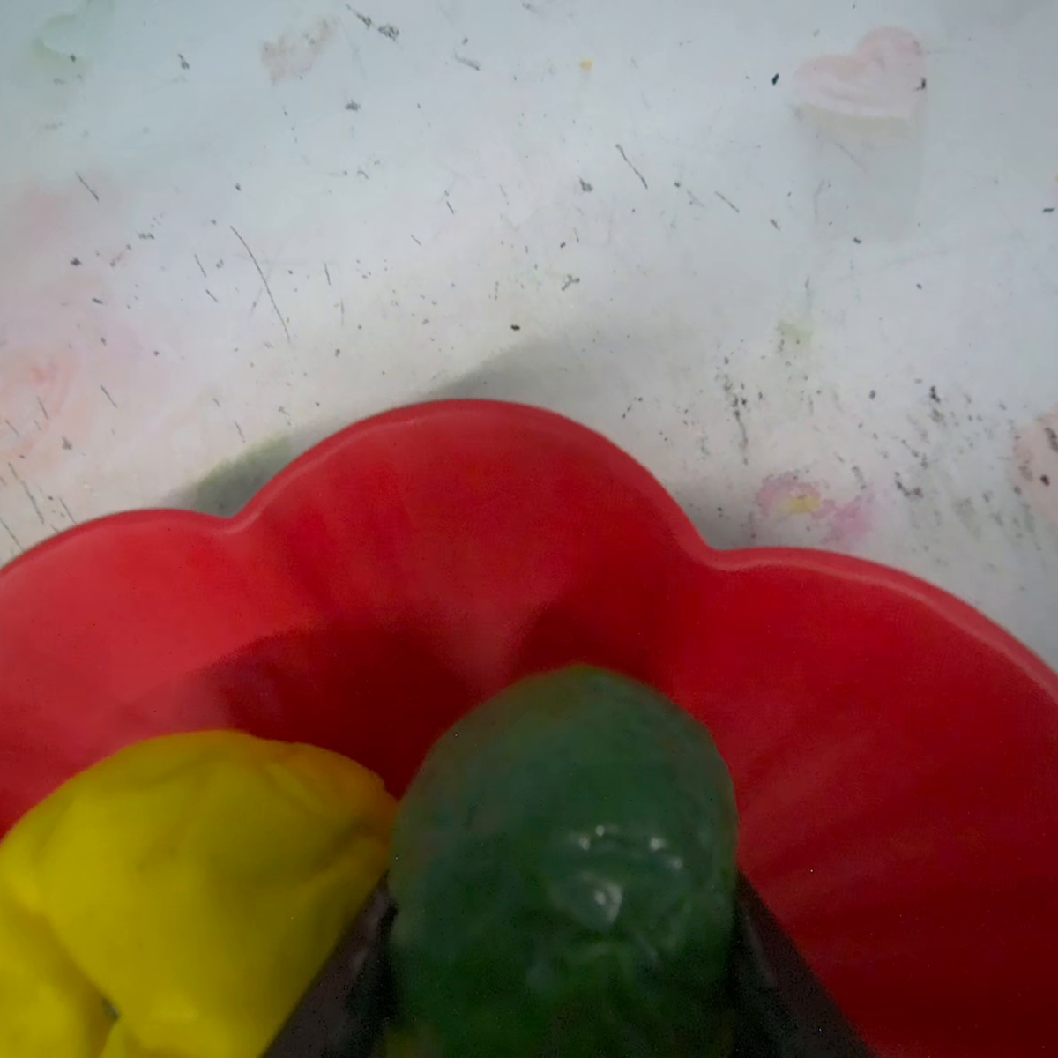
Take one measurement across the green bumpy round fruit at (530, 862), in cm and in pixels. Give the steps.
True size ~ 4.3 cm
Edge pixels: (391, 862), (734, 862)
Apparent size = 734 - 391 = 343 px
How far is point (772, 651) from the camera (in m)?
0.104
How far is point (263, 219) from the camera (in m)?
0.200
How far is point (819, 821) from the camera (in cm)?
11.3
